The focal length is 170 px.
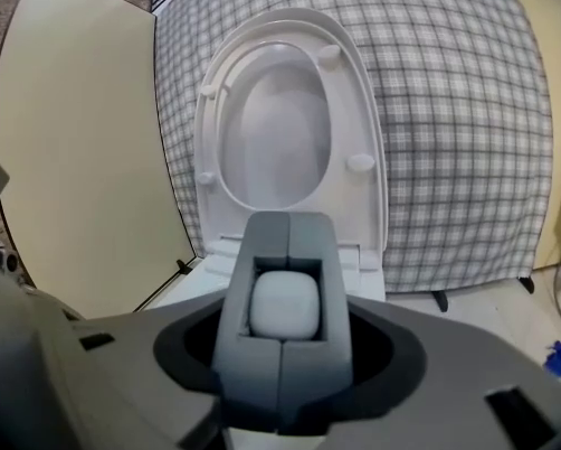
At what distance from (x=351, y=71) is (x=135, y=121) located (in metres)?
1.092

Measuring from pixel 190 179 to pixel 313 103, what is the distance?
793mm

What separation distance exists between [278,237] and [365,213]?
22.3cm

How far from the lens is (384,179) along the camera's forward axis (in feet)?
0.732

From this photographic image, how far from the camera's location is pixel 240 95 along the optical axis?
1.014ft

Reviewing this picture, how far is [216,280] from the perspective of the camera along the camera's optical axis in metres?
0.320

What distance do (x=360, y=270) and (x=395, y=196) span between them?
35.2cm

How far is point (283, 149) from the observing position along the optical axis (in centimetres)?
32.1

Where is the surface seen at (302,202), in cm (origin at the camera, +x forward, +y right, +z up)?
(26.9, 3.5, 3.7)

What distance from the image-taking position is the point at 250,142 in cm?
34.1

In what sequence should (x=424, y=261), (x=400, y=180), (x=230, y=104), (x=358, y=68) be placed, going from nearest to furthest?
(x=358, y=68) → (x=230, y=104) → (x=400, y=180) → (x=424, y=261)

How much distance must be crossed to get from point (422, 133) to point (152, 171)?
126.7cm

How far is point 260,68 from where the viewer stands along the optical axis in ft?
0.890

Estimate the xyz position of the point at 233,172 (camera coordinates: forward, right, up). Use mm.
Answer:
(356, -106, 114)

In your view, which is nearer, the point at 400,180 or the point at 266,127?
the point at 266,127

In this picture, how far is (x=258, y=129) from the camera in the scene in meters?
0.326

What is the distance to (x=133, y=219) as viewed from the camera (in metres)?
0.749

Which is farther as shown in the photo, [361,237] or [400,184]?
[400,184]

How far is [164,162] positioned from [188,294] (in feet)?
3.158

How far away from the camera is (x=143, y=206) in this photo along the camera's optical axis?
2.624 feet

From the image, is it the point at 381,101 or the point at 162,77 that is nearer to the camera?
the point at 381,101

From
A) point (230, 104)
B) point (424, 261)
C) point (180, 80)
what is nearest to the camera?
point (230, 104)

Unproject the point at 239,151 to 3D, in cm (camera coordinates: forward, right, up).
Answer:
(35.2, -9.3, 16.4)
